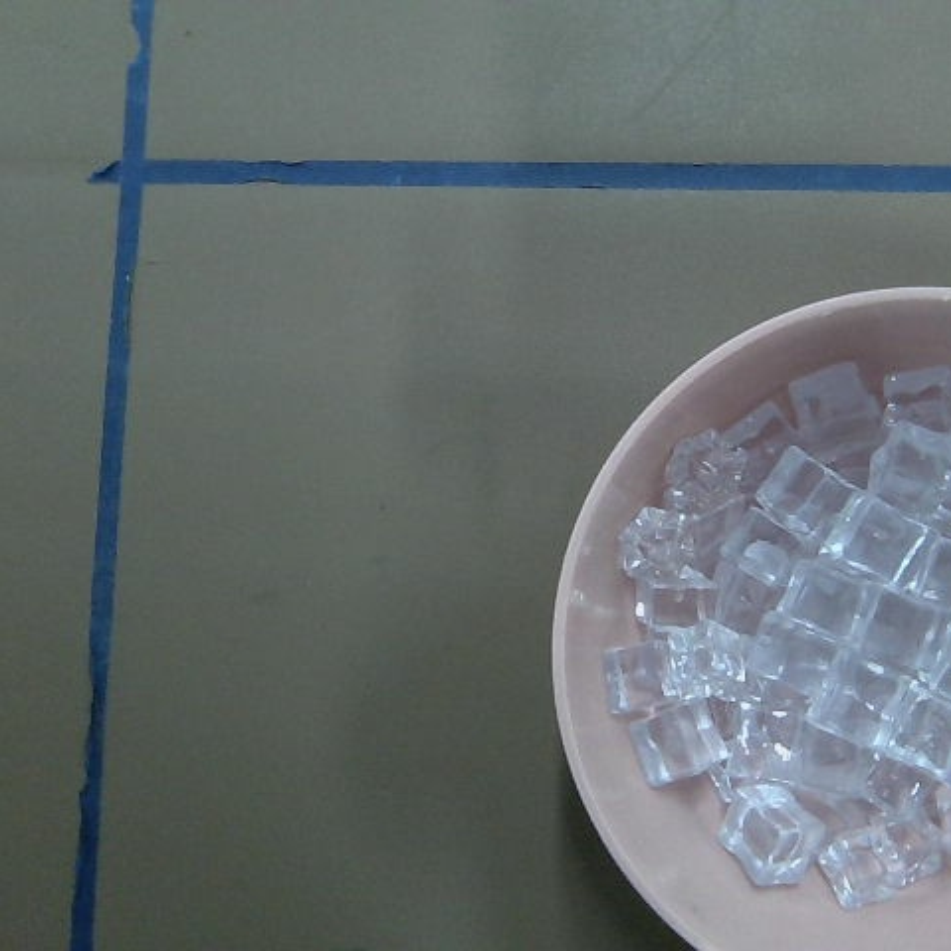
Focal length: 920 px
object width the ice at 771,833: 0.030m.
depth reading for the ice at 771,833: 0.296m.
